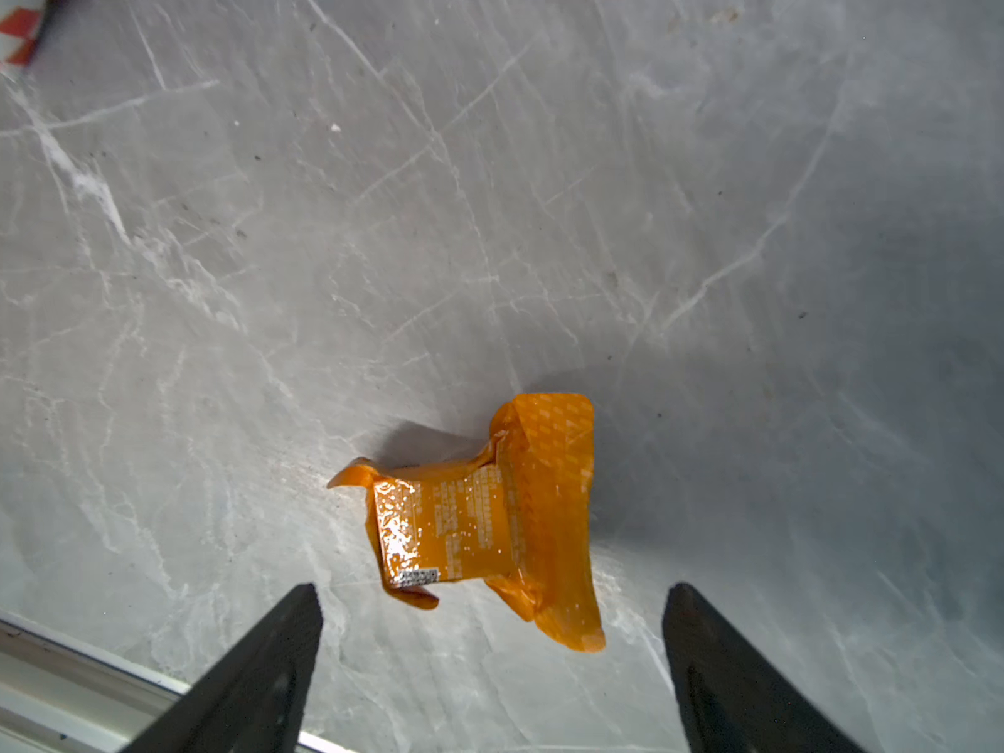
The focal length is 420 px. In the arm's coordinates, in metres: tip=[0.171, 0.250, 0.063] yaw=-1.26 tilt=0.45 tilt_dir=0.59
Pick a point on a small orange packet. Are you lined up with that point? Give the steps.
Small orange packet: pixel (489, 516)
Going straight down, the gripper lands at: (499, 540)
Error right in the image ≈ -0.002 m
Error up in the image ≈ 0.007 m
Image right, in the arm's axes = (cos(yaw), sin(yaw)) = (cos(-1.26), sin(-1.26)) = (0.306, -0.952)
Image up, in the arm's axes = (-sin(yaw), cos(yaw)) = (0.952, 0.306)
Move = error right × image right + error up × image up = -0.002 × (0.306, -0.952) + 0.007 × (0.952, 0.306) = (0.006, 0.004) m
Target = tip + move = (0.171, 0.250) + (0.006, 0.004) = (0.177, 0.254) m
Distance to move = √(0.006² + 0.004²) = 0.007 m
Lined up (within 0.02 m)? 0.007 < 0.02, so yes
